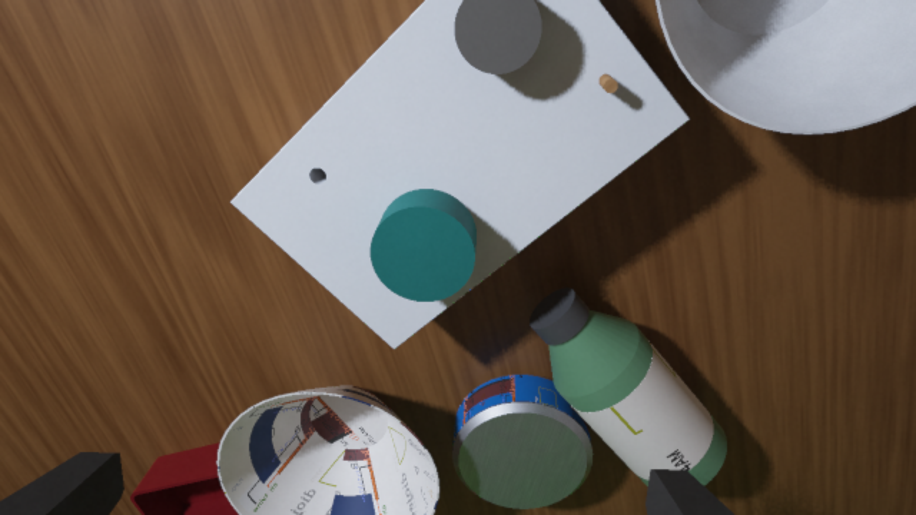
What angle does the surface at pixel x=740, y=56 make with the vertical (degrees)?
29 degrees
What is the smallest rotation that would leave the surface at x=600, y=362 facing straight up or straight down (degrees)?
34 degrees
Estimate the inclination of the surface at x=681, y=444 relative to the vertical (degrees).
66 degrees
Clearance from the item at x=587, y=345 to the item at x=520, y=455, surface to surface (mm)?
5 mm
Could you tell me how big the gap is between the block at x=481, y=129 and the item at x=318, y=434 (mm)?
34 mm
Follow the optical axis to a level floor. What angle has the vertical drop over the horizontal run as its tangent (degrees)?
64 degrees
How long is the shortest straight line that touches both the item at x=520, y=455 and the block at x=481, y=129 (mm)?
72 mm
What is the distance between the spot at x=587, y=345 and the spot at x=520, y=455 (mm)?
92 mm
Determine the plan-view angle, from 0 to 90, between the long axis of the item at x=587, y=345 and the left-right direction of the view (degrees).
49 degrees
